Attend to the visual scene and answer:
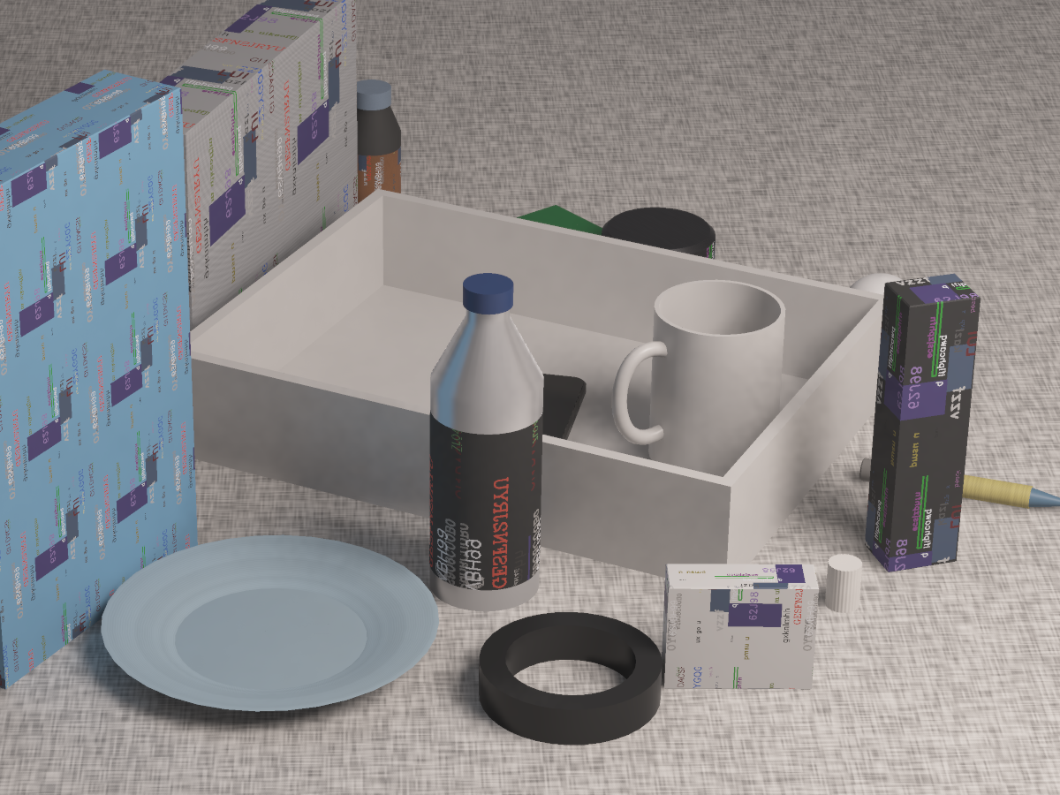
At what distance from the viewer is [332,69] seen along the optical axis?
2.29 metres

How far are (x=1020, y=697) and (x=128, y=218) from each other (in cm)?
59.1

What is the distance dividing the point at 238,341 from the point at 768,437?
38.9 cm

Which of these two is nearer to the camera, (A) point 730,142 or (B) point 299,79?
(B) point 299,79

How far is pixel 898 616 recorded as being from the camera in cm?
192.2

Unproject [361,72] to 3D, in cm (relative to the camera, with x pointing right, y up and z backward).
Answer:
(-14.5, 27.9, -270.6)

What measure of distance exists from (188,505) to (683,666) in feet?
1.11

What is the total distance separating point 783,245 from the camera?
7.888 feet

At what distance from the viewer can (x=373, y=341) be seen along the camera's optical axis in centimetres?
223.8

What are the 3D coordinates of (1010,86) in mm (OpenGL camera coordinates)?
(413, 268, -2705)

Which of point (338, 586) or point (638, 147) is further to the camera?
point (638, 147)

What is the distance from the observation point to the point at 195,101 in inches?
83.09

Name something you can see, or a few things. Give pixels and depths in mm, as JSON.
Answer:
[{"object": "box", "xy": [921, 421], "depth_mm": 1923}, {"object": "bottle", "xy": [486, 457], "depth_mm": 1869}]

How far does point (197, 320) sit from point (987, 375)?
0.56 m

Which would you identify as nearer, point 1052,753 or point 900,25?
point 1052,753

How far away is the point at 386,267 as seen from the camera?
91.09 inches

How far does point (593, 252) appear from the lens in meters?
2.23

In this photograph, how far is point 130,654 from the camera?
6.039 ft
